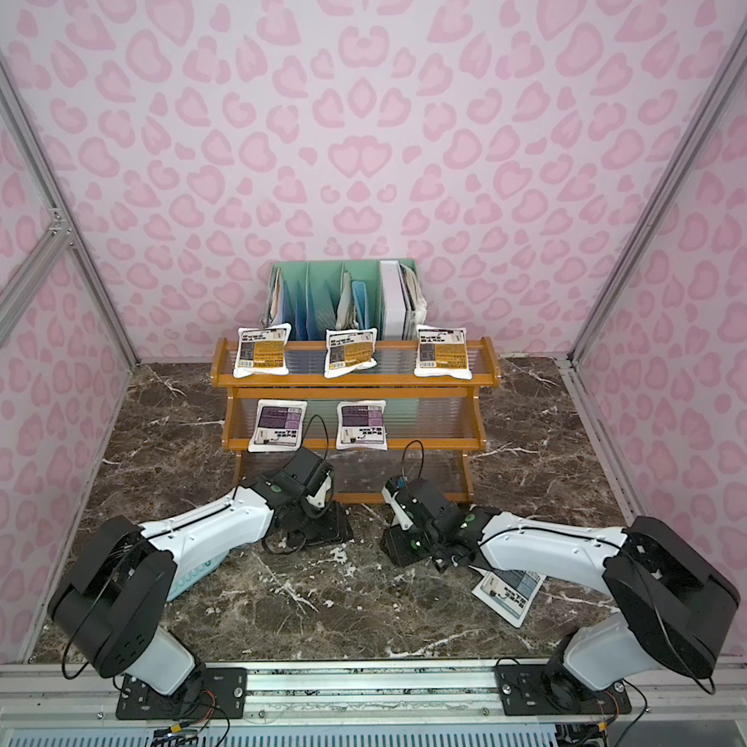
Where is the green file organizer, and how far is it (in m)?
(386, 296), 0.976 m
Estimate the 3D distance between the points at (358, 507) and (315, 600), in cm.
20.2
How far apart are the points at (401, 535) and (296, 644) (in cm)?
26.1
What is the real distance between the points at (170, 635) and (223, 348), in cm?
46.0
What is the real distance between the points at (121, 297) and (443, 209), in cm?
77.4
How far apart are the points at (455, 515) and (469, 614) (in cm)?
24.7
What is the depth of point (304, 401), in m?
0.933
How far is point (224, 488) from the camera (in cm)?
100.0
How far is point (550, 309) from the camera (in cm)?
116.8
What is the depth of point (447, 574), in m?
0.875
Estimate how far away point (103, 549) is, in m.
0.467
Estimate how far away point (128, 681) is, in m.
0.759
